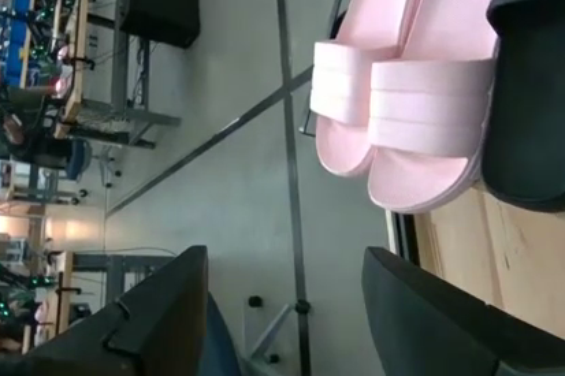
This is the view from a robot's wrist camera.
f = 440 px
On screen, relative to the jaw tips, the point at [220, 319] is lower.
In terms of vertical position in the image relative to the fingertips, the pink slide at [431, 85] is further up.
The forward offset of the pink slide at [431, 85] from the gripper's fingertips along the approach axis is 23.6cm.
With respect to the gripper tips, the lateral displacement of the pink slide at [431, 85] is 12.0cm to the right.
